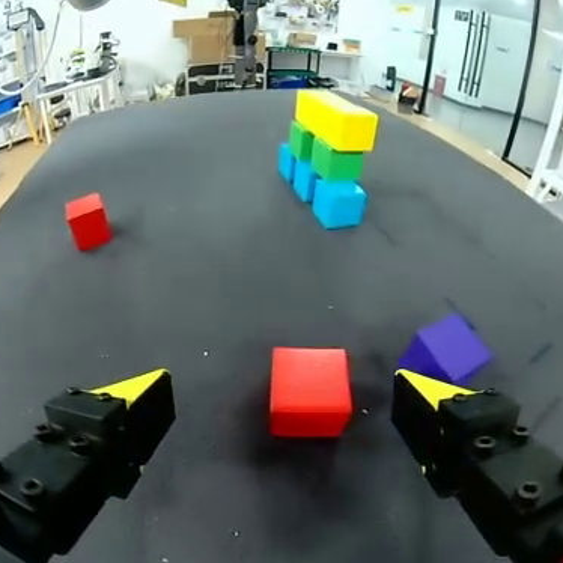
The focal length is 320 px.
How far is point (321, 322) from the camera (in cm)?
17.7
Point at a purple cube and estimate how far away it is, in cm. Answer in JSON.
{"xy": [446, 349], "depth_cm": 12.8}
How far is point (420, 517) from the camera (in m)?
0.094
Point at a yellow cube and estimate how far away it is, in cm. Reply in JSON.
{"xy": [342, 124], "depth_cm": 21.1}
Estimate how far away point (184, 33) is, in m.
2.889
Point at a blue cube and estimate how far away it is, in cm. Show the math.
Position in the image: (339, 199)
Edges: (338, 228), (341, 182)
Size in the image = √((341 − 338)² + (228 − 182)²) = 46 px
Actual size ≈ 3.6 cm
Depth = focal length × actual size / size in the image = 320 × 3.6 / 46 = 25.0 cm
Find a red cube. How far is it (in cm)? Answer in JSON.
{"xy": [309, 378], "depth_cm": 11.6}
